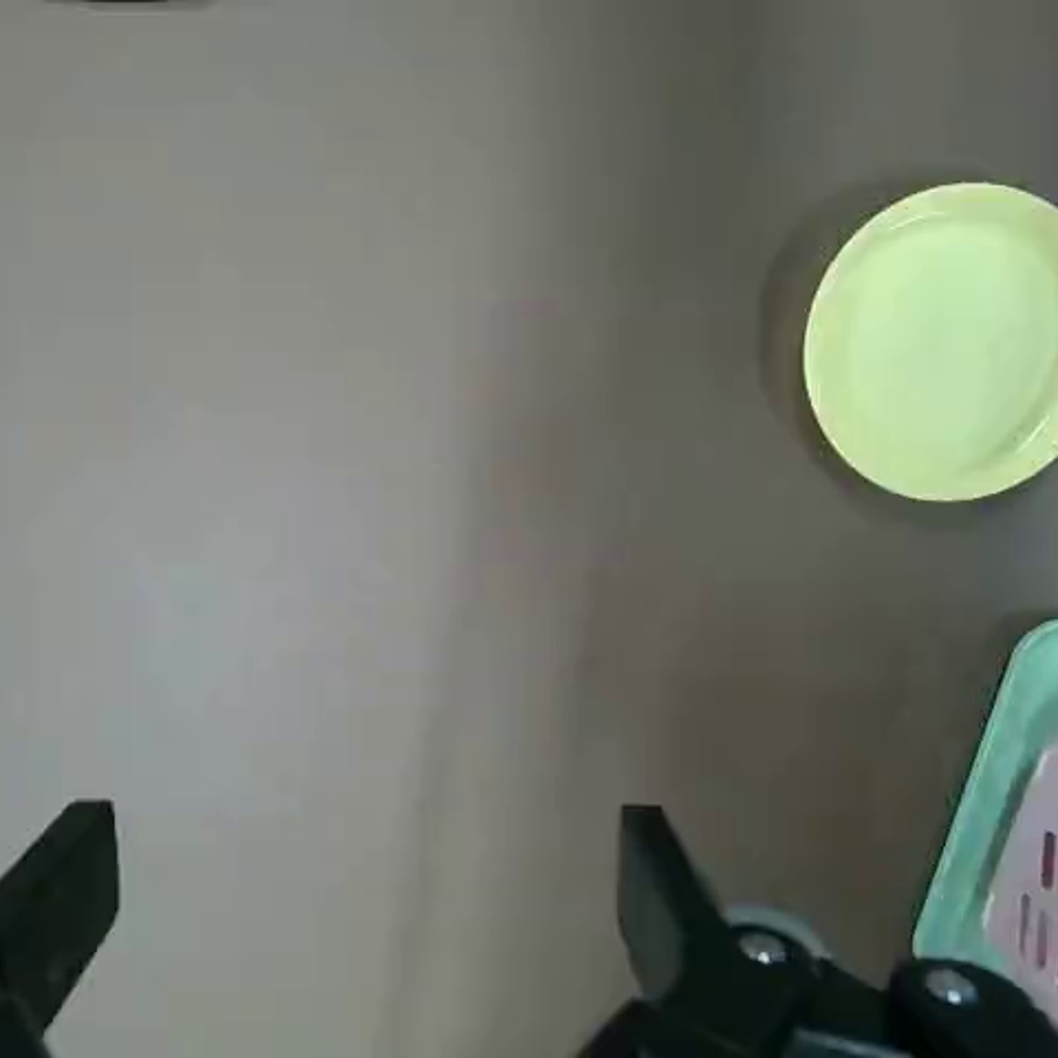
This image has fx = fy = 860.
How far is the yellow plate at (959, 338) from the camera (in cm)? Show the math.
Actual size ~ 18.7 cm
Edge pixels: (959, 184), (959, 501)
Size in pixels = 501 - 184 = 317 px
Distance = focal length * actual size / size in pixels = 860 * 18.7 / 317 = 50.7 cm
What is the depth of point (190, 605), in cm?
54.7
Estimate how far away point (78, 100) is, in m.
0.50
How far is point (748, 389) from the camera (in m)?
0.53
